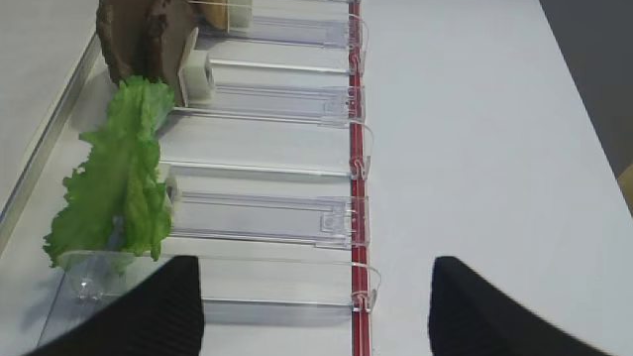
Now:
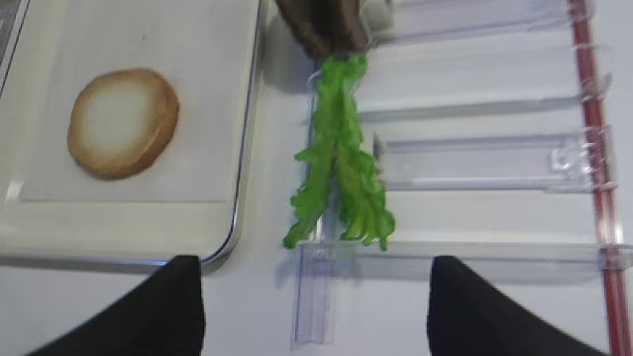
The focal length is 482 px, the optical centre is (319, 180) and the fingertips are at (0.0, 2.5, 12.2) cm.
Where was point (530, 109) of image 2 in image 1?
[311, 181]
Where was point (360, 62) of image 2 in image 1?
[167, 92]
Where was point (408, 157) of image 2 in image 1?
[201, 207]
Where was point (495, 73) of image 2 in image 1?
[288, 150]
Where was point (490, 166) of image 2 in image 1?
[273, 221]
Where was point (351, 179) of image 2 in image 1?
[136, 193]
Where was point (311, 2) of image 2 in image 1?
[134, 48]
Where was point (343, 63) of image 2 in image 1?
[148, 81]
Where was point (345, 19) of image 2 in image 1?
[163, 66]
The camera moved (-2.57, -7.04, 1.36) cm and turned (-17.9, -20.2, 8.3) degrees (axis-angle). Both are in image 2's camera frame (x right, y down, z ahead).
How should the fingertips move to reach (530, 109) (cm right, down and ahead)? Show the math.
In image 1: (311, 181)
Lens distortion: small
Without the rotation = (311, 181) rotated by (17.9, 20.2, -8.3) degrees = (481, 7)
Disparity in y = 7 - 109 = -102 px
Pixels from centre = 7 - 180 = -173 px
Depth = (focal length · move down - pixels from centre · move ahead) / disparity = (482 · (-7.04) - (-173) · 1.36) / (-102) = (-3393.28 - (-235.28)) / (-102) = -3158 / (-102) = 31.0 cm
Right of the camera ≈ 13.4 cm
Down from the camera ≈ -4.5 cm
Offset = (right, down, depth) - fingertips = (13.4, -4.5, 31.0) - (0.0, 2.5, 12.2) = (13.4, -7.0, 18.8) cm
If I closed now, would that point be between the fingertips? no
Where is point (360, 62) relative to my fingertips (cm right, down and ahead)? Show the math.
In image 1: (167, 92)
Lens distortion: small
Without the rotation = (167, 92) rotated by (17.9, 20.2, -8.3) degrees = (313, -57)
Disparity in y = -57 - 62 = -119 px
Pixels from centre = -57 - 180 = -237 px
Depth = (focal length · move down - pixels from centre · move ahead) / disparity = (482 · (-7.04) - (-237) · 1.36) / (-119) = (-3393.28 - (-322.32)) / (-119) = -3070.96 / (-119) = 25.8 cm
Right of the camera = (x - centre x) · depth / focal length = (360 - 319) · 25.8 / 482 = 2.2 cm
Down from the camera = (y - centre y) · depth / focal length = (62 - 180) · 25.8 / 482 = -6.3 cm
Offset = (right, down, depth) - fingertips = (2.2, -6.3, 25.8) - (0.0, 2.5, 12.2) = (2.2, -8.8, 13.6) cm
If I closed now, would that point be between the fingertips? no
